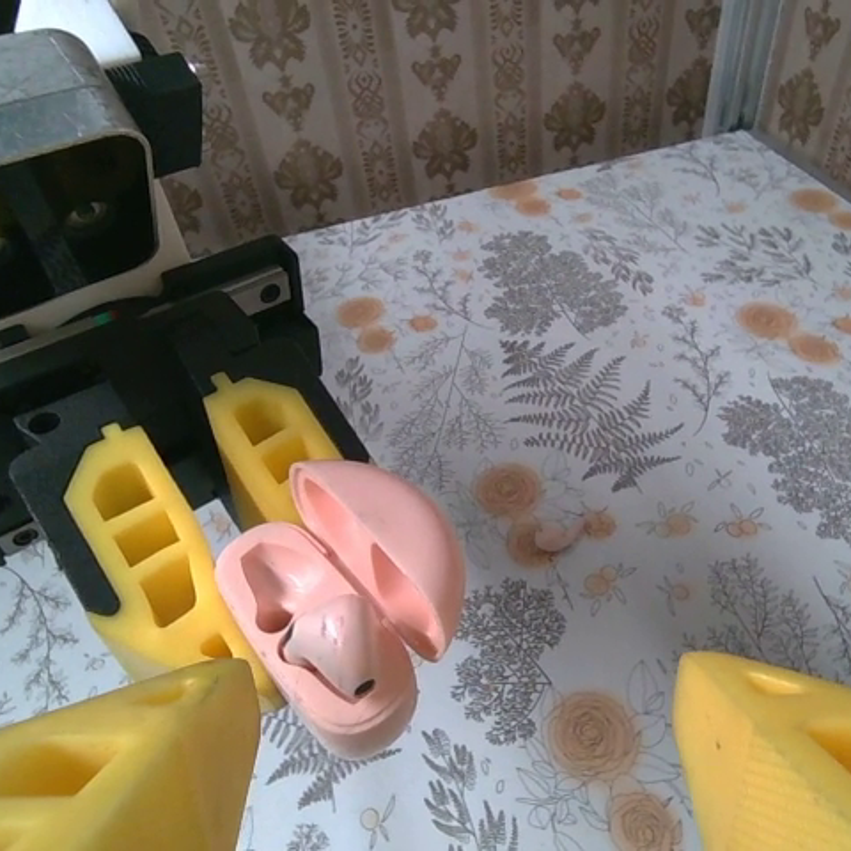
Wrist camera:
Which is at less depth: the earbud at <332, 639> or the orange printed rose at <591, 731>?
earbud
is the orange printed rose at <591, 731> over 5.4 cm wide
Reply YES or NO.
NO
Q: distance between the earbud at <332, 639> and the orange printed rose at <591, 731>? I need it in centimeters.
24.3
